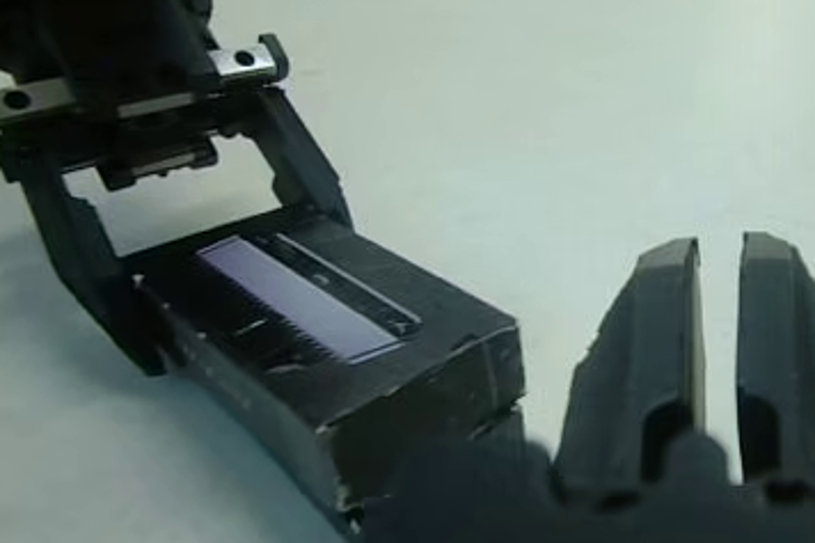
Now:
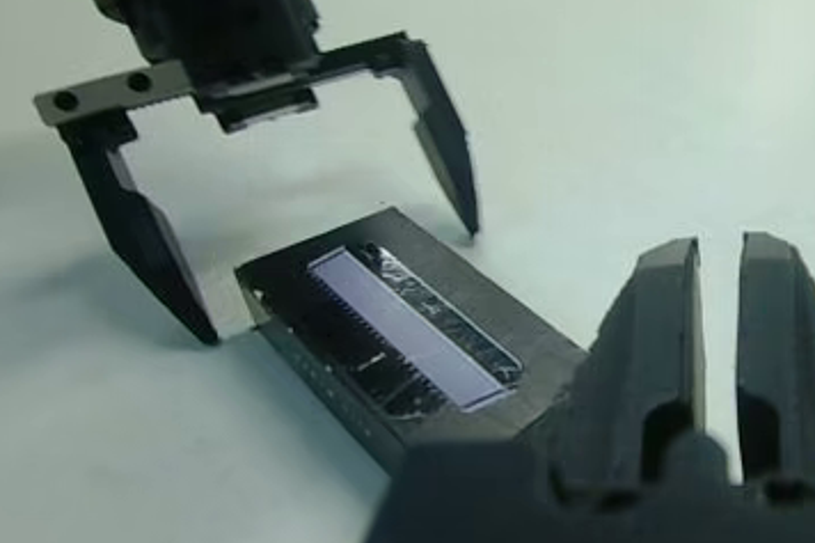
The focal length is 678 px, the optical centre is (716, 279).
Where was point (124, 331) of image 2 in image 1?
[58, 351]
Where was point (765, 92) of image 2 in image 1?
[736, 81]
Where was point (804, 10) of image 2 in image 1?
out of view
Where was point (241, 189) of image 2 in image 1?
[183, 195]
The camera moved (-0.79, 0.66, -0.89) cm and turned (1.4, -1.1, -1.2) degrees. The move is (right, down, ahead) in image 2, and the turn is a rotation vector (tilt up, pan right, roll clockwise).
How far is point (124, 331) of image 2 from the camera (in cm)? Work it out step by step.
Same point in image 1: (58, 351)
Lens distortion: too large to triangulate
Depth ≈ 22.3 cm
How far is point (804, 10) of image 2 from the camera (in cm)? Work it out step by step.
Same point in image 1: out of view, so can't triangulate
Depth ≈ 52.0 cm
